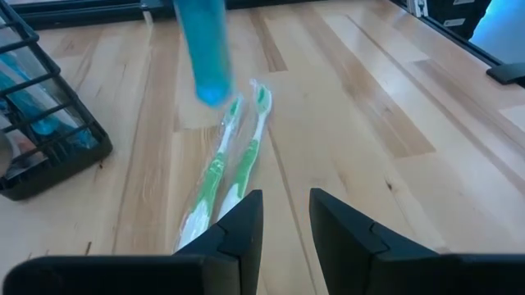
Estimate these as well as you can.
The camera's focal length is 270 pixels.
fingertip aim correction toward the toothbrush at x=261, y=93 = 14 millimetres to the left, 19 millimetres up
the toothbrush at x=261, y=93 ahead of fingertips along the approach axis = 160 millimetres
